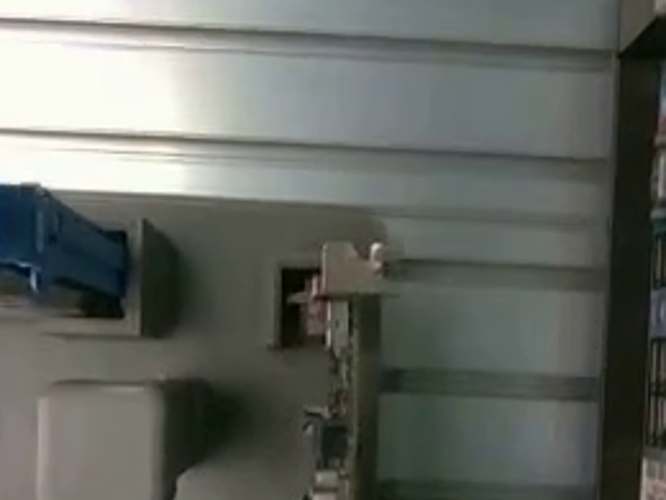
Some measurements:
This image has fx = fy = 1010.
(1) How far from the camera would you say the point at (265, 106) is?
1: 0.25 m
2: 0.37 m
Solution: 2
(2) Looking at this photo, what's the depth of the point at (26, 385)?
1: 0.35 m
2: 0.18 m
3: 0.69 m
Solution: 1
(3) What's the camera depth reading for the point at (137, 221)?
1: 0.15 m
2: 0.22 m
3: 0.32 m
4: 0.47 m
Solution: 3
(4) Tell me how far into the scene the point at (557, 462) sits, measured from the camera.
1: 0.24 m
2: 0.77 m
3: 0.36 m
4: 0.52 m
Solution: 3
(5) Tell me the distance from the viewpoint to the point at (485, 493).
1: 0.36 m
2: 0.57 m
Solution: 1
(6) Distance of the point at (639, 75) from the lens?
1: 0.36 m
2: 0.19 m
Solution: 1
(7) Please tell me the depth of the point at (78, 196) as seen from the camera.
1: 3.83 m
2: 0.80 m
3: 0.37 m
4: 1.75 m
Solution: 3
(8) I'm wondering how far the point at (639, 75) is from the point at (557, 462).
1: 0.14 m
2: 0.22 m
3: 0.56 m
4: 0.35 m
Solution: 1
